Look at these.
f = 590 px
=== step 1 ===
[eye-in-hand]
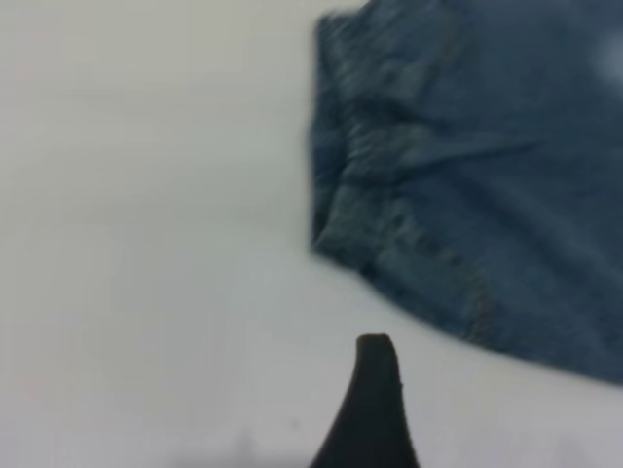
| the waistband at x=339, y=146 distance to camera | 0.455 m. |
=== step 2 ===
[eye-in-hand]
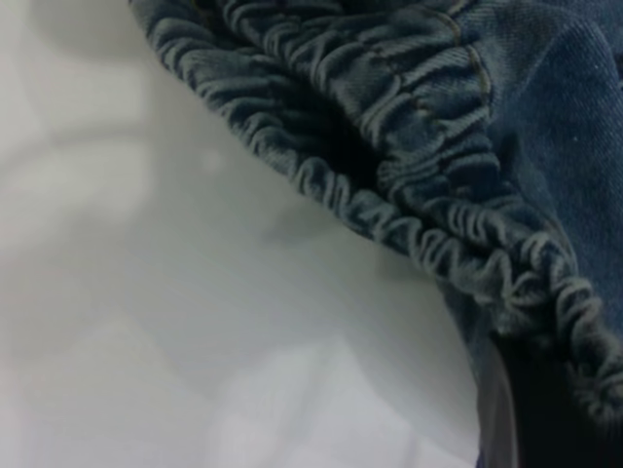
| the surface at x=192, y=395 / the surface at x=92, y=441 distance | 0.033 m. |
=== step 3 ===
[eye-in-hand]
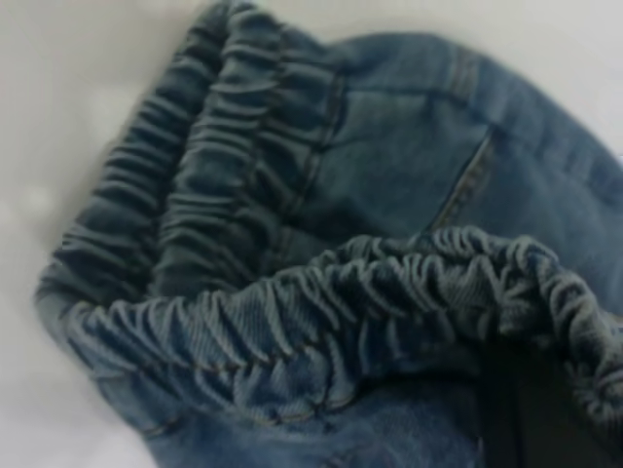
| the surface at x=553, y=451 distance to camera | 0.083 m. |
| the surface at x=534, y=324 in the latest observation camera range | 0.113 m. |
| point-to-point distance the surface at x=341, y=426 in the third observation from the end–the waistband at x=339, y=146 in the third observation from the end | 0.377 m. |
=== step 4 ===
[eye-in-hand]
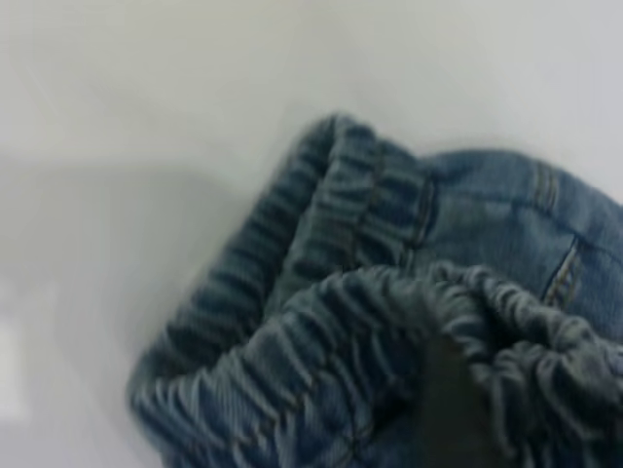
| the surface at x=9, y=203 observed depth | 0.164 m. |
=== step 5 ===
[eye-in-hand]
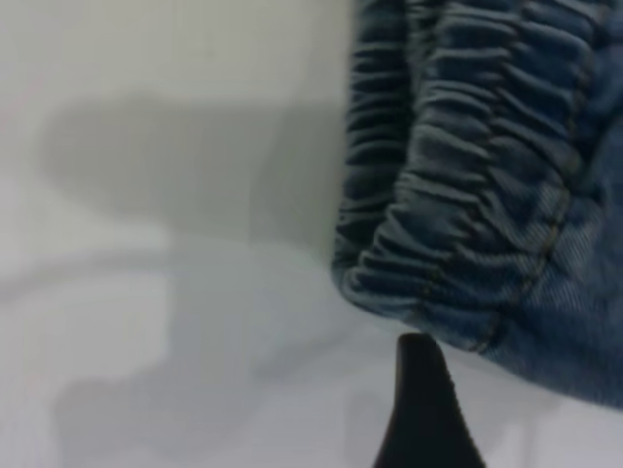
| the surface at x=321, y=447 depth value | 0.160 m. |
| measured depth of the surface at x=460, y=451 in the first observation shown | 0.406 m. |
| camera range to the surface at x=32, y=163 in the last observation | 0.154 m. |
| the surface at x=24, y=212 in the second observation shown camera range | 0.171 m. |
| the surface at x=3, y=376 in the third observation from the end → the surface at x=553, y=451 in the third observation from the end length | 0.134 m. |
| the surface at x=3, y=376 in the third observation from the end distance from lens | 0.154 m. |
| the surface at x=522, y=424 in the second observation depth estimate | 0.090 m. |
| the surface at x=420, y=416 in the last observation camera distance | 0.094 m. |
